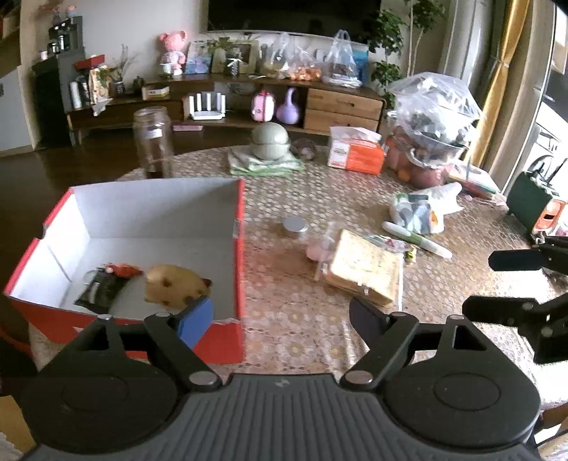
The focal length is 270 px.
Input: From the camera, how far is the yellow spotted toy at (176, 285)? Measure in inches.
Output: Estimated at 10.5 inches.
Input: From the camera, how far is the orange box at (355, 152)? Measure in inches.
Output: Estimated at 23.2 inches.
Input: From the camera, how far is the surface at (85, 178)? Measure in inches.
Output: Estimated at 56.6 inches.
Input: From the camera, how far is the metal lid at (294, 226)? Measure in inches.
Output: Estimated at 17.1 inches.
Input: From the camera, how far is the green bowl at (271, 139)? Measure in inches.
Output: Estimated at 22.2 inches.
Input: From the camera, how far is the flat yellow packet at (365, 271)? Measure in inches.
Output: Estimated at 13.6 inches.
